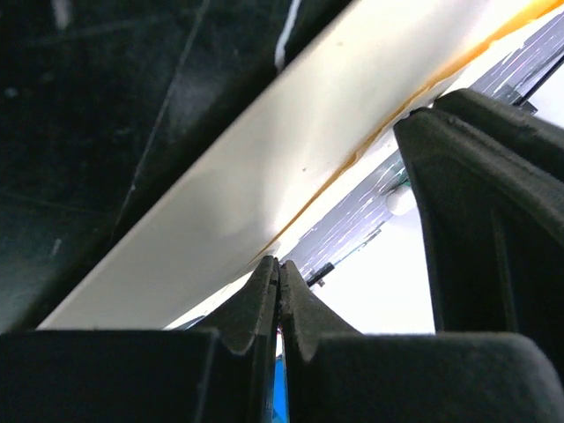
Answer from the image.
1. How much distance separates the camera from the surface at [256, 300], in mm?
95mm
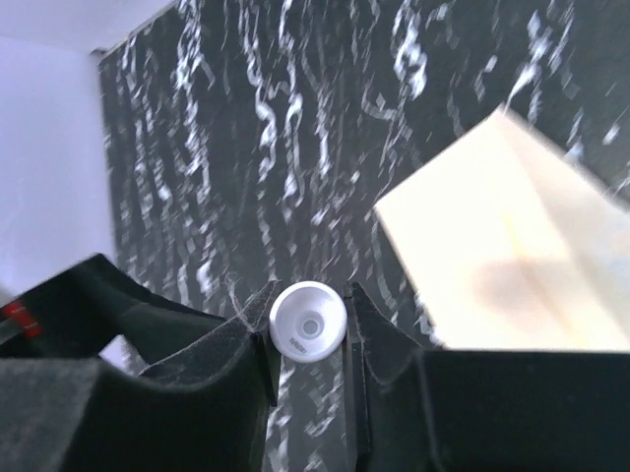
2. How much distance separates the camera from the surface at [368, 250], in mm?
364mm
